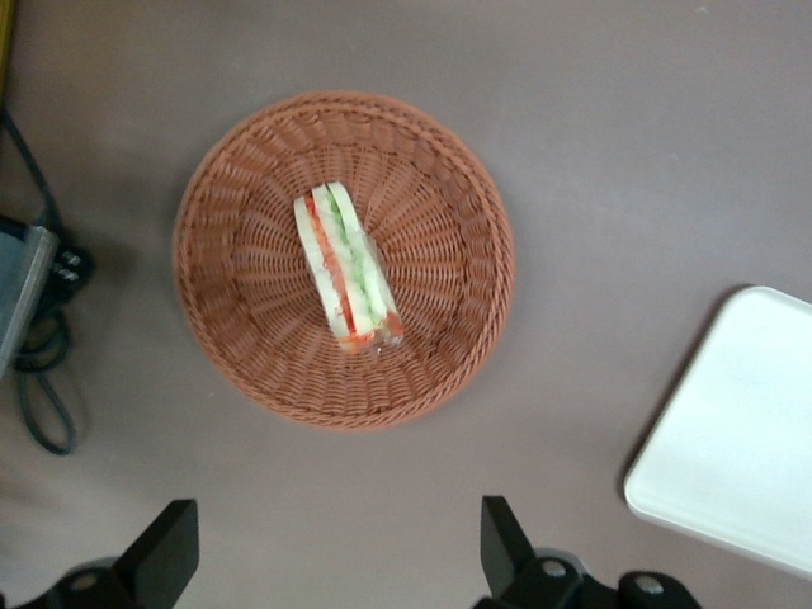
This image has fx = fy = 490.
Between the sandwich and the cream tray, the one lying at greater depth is the cream tray.
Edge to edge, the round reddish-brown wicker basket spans 292 mm.
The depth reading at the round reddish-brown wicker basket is 452 mm.
